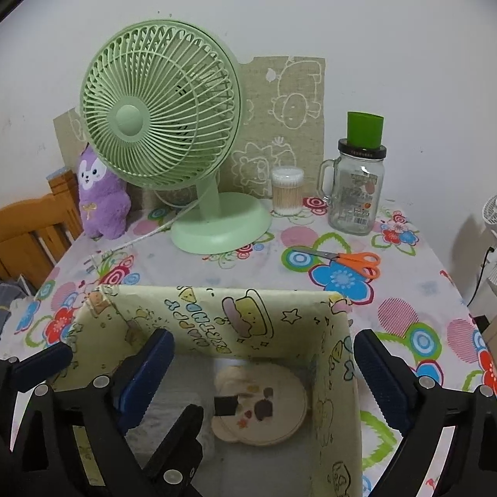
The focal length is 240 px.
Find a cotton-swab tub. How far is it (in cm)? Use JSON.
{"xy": [287, 190], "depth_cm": 38.7}
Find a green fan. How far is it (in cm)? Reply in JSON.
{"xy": [160, 116], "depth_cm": 18.3}
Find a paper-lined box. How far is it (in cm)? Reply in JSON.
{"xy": [226, 310], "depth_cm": 16.8}
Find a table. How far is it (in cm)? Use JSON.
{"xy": [420, 294], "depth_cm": 26.3}
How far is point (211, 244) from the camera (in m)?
0.35
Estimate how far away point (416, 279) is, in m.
0.28
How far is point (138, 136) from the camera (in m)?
0.20
